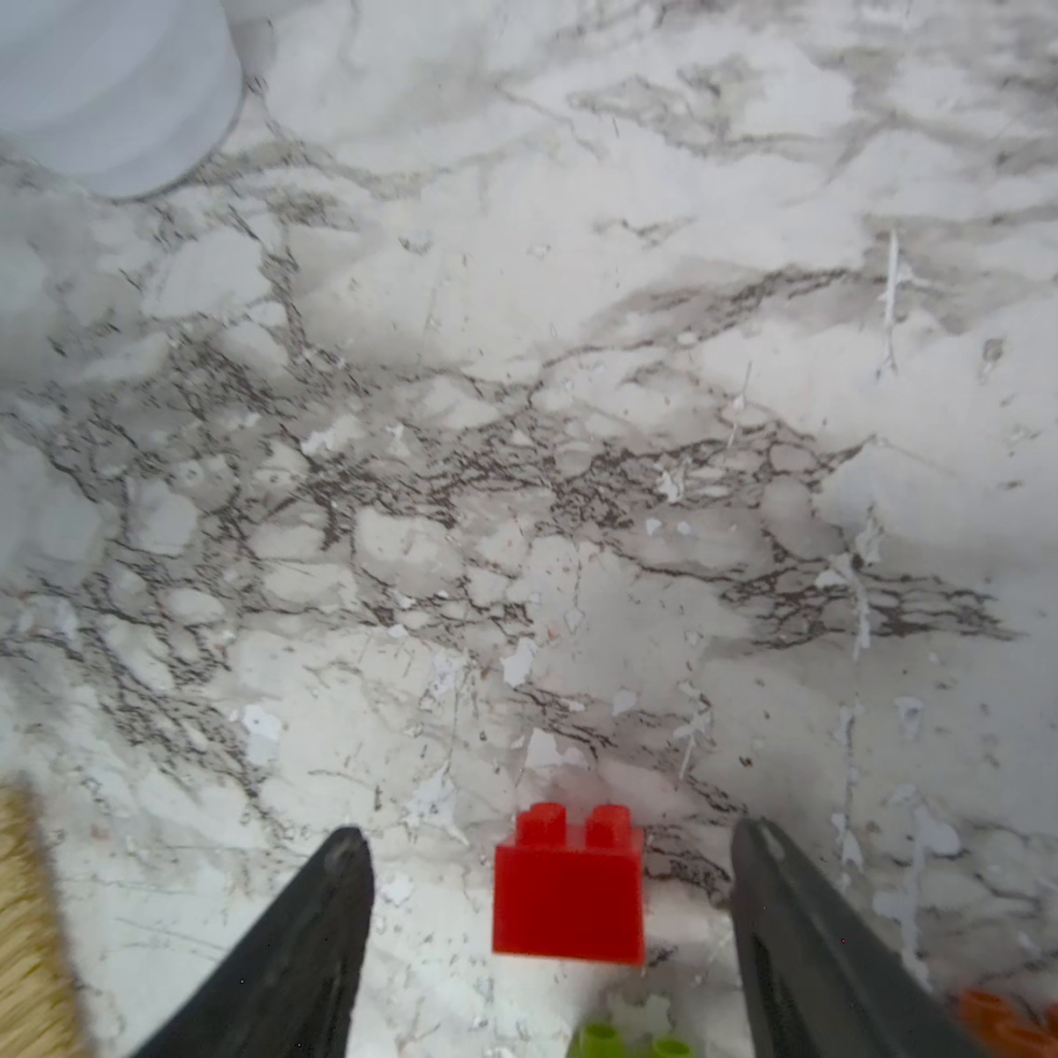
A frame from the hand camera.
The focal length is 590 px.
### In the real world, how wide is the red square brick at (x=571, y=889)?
Around 1.2 inches

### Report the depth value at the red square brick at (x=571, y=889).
Around 4.9 inches

